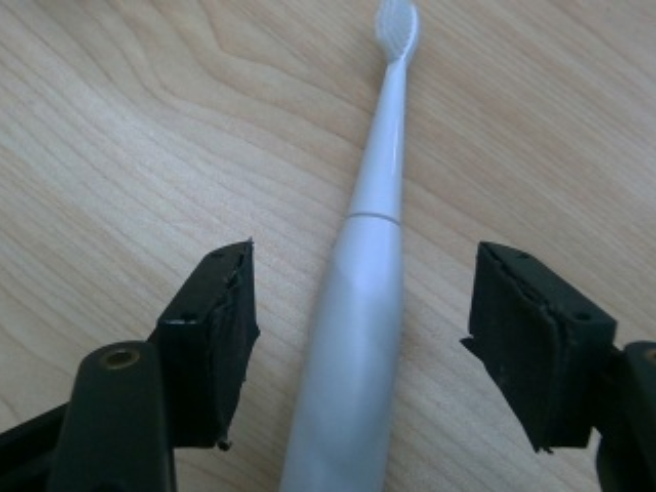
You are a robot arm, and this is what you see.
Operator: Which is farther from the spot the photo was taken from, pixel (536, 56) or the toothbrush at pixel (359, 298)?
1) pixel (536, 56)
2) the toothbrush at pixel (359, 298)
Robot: 1
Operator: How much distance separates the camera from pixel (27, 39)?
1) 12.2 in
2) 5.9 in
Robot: 2
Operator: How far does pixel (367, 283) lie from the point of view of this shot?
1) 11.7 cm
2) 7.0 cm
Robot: 1
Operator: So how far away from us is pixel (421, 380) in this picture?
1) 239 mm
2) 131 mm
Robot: 2
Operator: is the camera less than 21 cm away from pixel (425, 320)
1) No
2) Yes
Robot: 2
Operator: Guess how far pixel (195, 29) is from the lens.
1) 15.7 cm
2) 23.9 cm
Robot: 1
